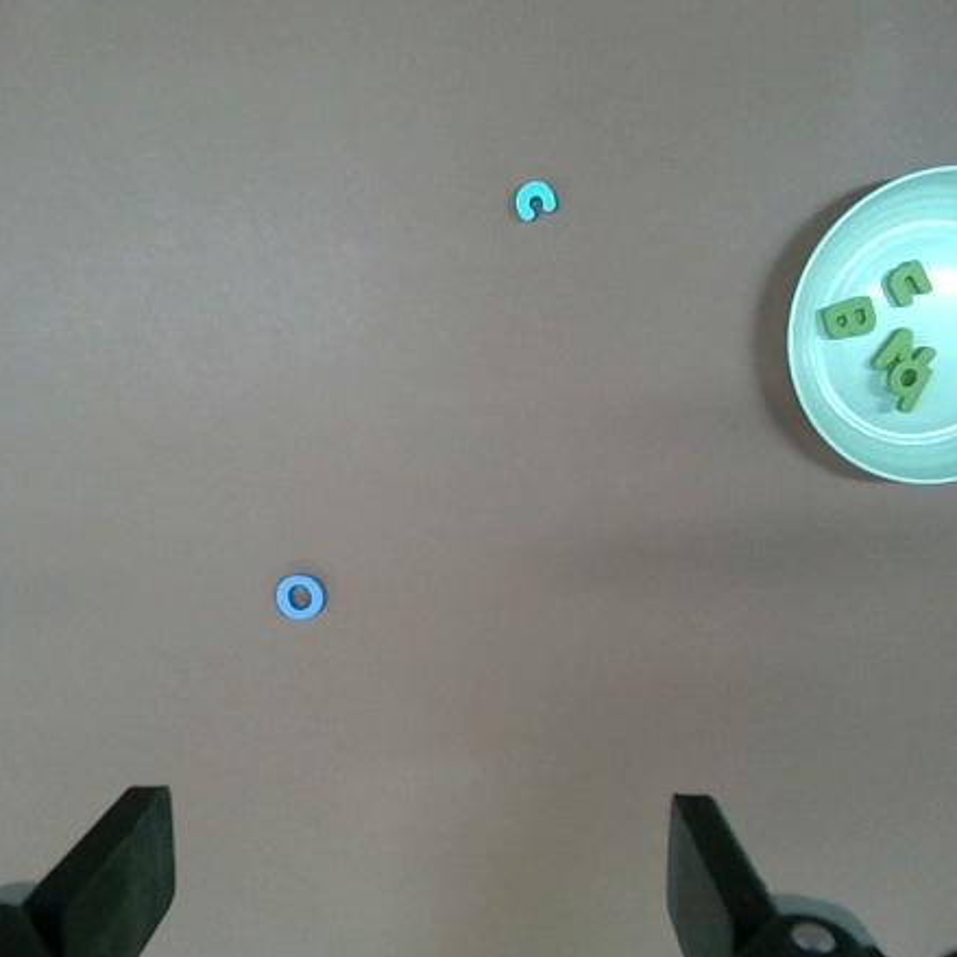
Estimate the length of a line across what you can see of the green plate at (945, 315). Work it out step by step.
True size ≈ 19.7 cm
Opposite edges: (945, 168), (945, 480)
Size in pixels = 480 − 168 = 312 px
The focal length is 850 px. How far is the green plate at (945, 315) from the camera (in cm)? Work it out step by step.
Distance = focal length × true size / size in pixels = 850 × 19.7 / 312 = 53.7 cm
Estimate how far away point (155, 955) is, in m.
0.667
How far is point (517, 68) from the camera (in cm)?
53.1
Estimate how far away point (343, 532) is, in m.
0.594
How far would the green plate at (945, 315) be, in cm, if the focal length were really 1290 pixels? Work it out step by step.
Distance = focal length × true size / size in pixels = 1290 × 19.7 / 312 = 81.5 cm
